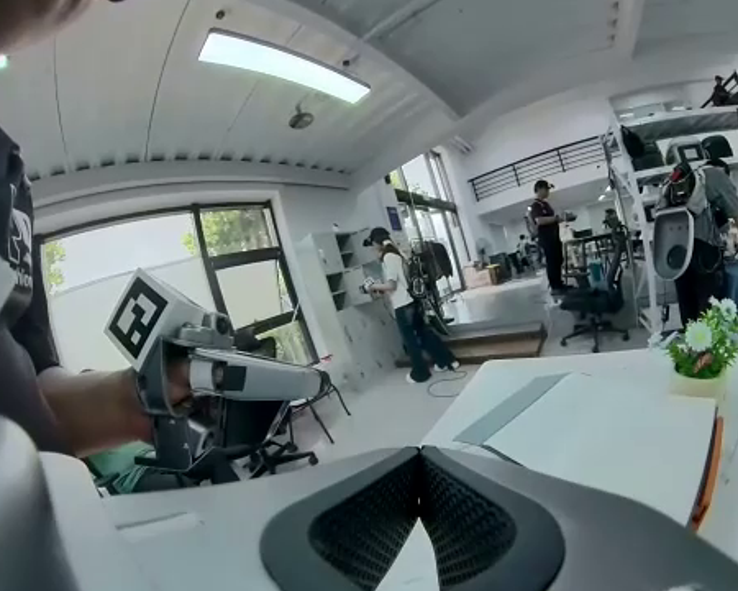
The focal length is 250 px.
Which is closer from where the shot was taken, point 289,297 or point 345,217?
point 289,297

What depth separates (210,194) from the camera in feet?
8.387

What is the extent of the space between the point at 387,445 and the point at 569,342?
6.527ft

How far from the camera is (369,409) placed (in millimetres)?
2219

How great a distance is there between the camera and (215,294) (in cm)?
259.6

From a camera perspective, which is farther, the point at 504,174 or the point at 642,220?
the point at 504,174

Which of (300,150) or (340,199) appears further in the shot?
(340,199)

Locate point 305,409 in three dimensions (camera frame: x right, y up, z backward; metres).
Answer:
(-0.759, -1.270, -2.679)

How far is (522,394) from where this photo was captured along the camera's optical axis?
0.337m

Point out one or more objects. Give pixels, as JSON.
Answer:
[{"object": "thin orange pen", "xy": [712, 471]}]

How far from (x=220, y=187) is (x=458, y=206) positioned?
15.354ft

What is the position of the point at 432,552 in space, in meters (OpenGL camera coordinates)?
(0.057, -0.295, -0.192)

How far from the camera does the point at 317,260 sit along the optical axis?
9.073 ft

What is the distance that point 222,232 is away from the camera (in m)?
2.806

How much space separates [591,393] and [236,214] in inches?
138.74

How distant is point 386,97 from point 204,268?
255.3cm

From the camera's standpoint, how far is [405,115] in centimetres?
261.2

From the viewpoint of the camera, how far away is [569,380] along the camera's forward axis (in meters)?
0.288
